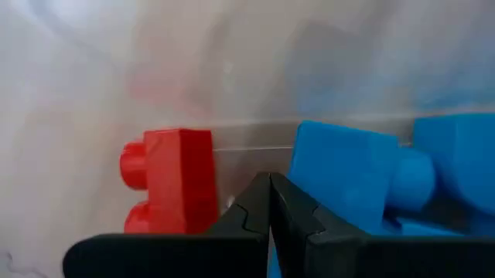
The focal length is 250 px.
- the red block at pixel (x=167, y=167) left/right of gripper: left
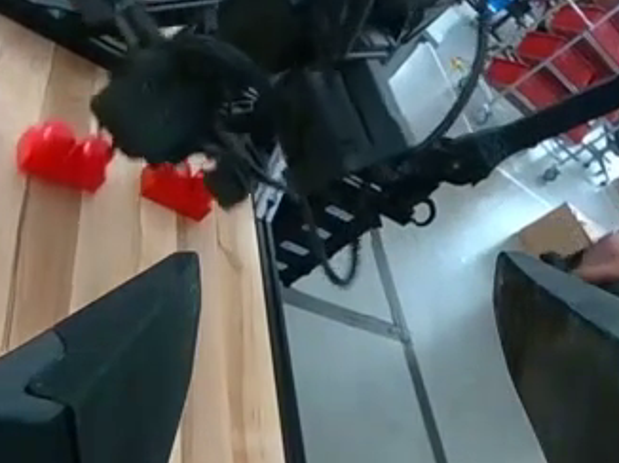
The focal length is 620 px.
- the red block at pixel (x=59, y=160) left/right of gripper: left
